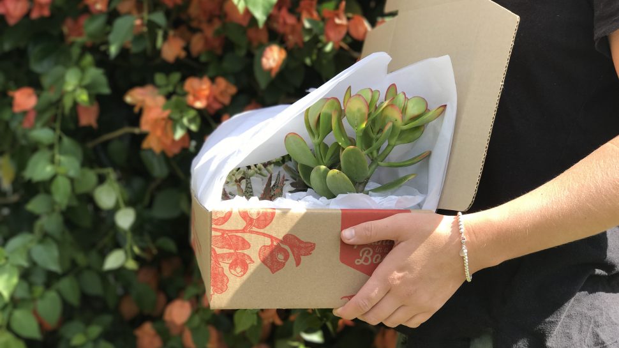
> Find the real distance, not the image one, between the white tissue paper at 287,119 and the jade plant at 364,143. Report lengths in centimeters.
About 7 cm
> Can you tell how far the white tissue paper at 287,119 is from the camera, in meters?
About 0.81 m
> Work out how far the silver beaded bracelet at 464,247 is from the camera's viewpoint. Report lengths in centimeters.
About 77 cm
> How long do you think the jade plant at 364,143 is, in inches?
About 6 in
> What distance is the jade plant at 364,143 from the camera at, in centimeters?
About 83 cm
